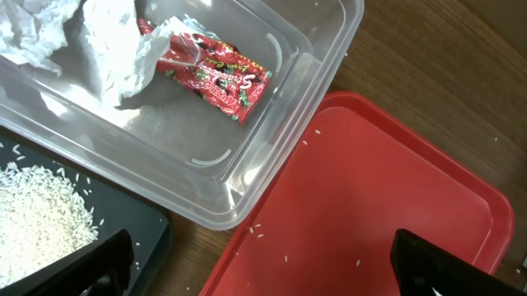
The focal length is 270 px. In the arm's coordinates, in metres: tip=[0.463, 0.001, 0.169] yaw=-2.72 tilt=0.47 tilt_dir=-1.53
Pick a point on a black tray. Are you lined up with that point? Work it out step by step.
Black tray: at (127, 213)
Spot straight below the gripper: (240, 199)
Error right in the picture ~ -0.098 m
Error up in the picture ~ -0.033 m
Picture right, in the arm's axes = (cos(yaw), sin(yaw)) = (cos(-2.72), sin(-2.72)) = (-0.912, -0.409)
Picture up, in the arm's axes = (-sin(yaw), cos(yaw)) = (0.409, -0.912)
Move = error right * picture right + error up * picture up = -0.098 * (-0.912, -0.409) + (-0.033) * (0.409, -0.912) = (0.076, 0.070) m
Goal = tip + move = (0.463, 0.001) + (0.076, 0.070) = (0.539, 0.071) m
Distance to move = sqrt(0.076**2 + 0.070**2) = 0.103 m
Lined up (within 0.02 m)? 0.103 >= 0.02, so no
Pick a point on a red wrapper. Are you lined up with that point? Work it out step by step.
Red wrapper: at (203, 62)
Spot straight below the gripper: (240, 199)
Error right in the picture ~ -0.025 m
Error up in the picture ~ 0.105 m
Picture right, in the arm's axes = (cos(yaw), sin(yaw)) = (cos(-2.72), sin(-2.72)) = (-0.912, -0.409)
Picture up, in the arm's axes = (-sin(yaw), cos(yaw)) = (0.409, -0.912)
Move = error right * picture right + error up * picture up = -0.025 * (-0.912, -0.409) + 0.105 * (0.409, -0.912) = (0.066, -0.086) m
Goal = tip + move = (0.463, 0.001) + (0.066, -0.086) = (0.529, -0.085) m
Distance to move = sqrt(0.066**2 + (-0.086)**2) = 0.108 m
Lined up (within 0.02 m)? 0.108 >= 0.02, so no
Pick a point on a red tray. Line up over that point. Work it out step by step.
Red tray: at (366, 182)
Spot straight below the gripper: (240, 199)
Error right in the picture ~ 0.148 m
Error up in the picture ~ -0.007 m, ignoring height (the point only appears above the landing spot because of the viewpoint)
Picture right, in the arm's axes = (cos(yaw), sin(yaw)) = (cos(-2.72), sin(-2.72)) = (-0.912, -0.409)
Picture up, in the arm's axes = (-sin(yaw), cos(yaw)) = (0.409, -0.912)
Move = error right * picture right + error up * picture up = 0.148 * (-0.912, -0.409) + (-0.007) * (0.409, -0.912) = (-0.138, -0.054) m
Goal = tip + move = (0.463, 0.001) + (-0.138, -0.054) = (0.325, -0.053) m
Distance to move = sqrt((-0.138)**2 + (-0.054)**2) = 0.148 m
Lined up to begin with (within 0.02 m)? 0.148 >= 0.02, so no
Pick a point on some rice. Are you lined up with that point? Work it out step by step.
Rice: at (46, 220)
Spot straight below the gripper: (240, 199)
Error right in the picture ~ -0.165 m
Error up in the picture ~ -0.037 m
Picture right, in the arm's axes = (cos(yaw), sin(yaw)) = (cos(-2.72), sin(-2.72)) = (-0.912, -0.409)
Picture up, in the arm's axes = (-sin(yaw), cos(yaw)) = (0.409, -0.912)
Move = error right * picture right + error up * picture up = -0.165 * (-0.912, -0.409) + (-0.037) * (0.409, -0.912) = (0.135, 0.101) m
Goal = tip + move = (0.463, 0.001) + (0.135, 0.101) = (0.598, 0.102) m
Distance to move = sqrt(0.135**2 + 0.101**2) = 0.169 m
Lined up (within 0.02 m)? 0.169 >= 0.02, so no
